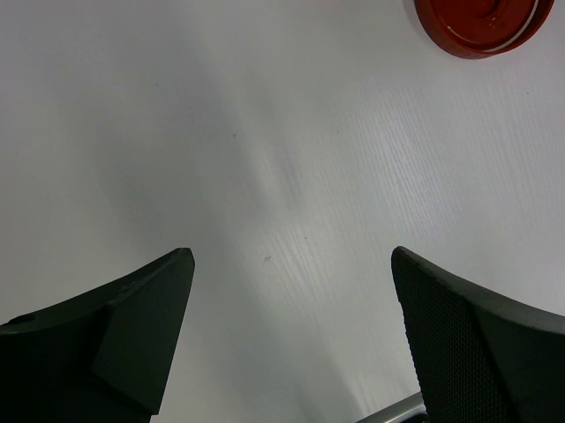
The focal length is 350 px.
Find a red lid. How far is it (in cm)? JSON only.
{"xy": [481, 21], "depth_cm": 28.4}
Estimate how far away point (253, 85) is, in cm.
27.4
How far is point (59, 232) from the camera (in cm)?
27.1
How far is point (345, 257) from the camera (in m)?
0.31
